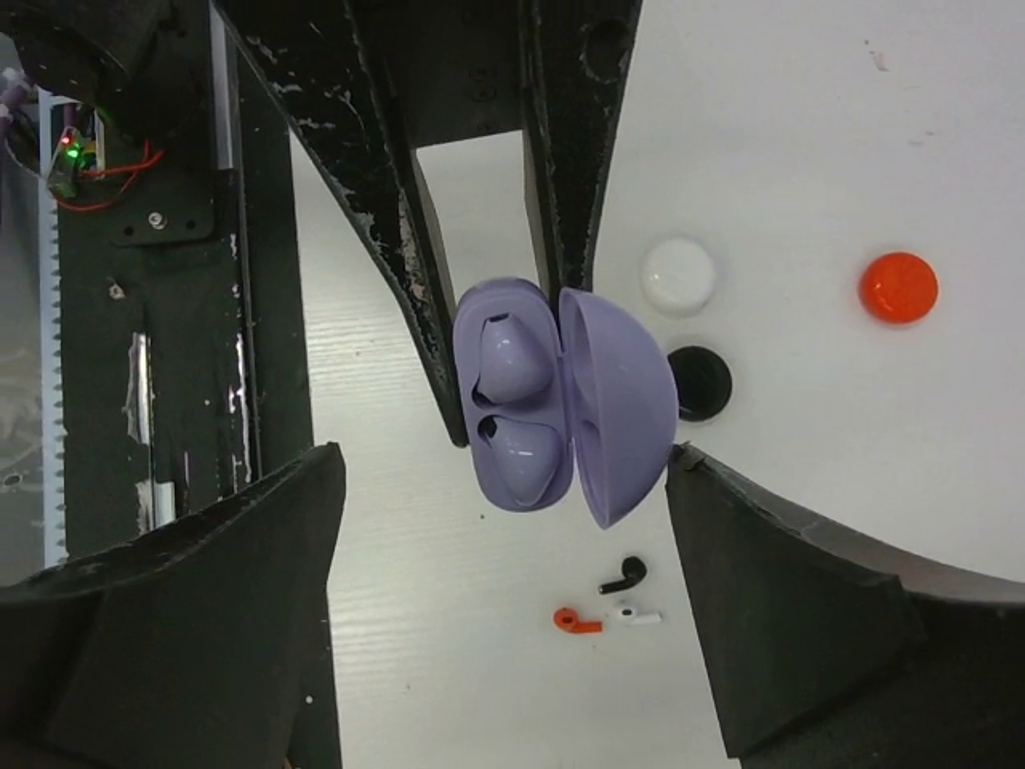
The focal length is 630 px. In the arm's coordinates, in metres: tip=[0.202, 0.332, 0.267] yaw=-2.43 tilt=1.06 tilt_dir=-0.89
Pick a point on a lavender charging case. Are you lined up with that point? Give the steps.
Lavender charging case: at (585, 391)
Where the gripper would land if lowered vertically: (504, 457)
Gap right in the image ≈ 0.013 m
Gap up in the image ≈ 0.010 m
Image right, in the arm's axes = (cos(yaw), sin(yaw)) = (cos(-2.43), sin(-2.43)) = (-0.757, -0.653)
Image up, in the arm's axes = (-sin(yaw), cos(yaw)) = (0.653, -0.757)
Move = gap right * image right + gap up * image up = 0.013 * (-0.757, -0.653) + 0.010 * (0.653, -0.757) = (-0.003, -0.016) m
Target = tip + move = (0.202, 0.332) + (-0.003, -0.016) = (0.199, 0.316) m
Length of the move = sqrt((-0.003)^2 + (-0.016)^2) = 0.016 m
Lined up (within 0.02 m)? 0.016 < 0.02, so yes
